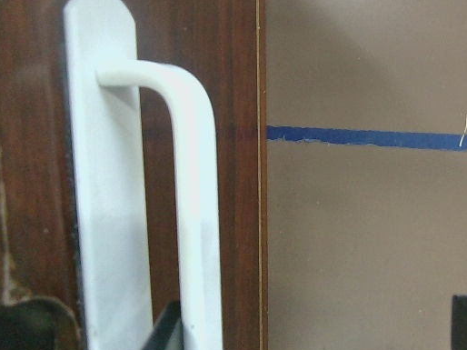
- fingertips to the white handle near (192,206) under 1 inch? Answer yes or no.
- No.
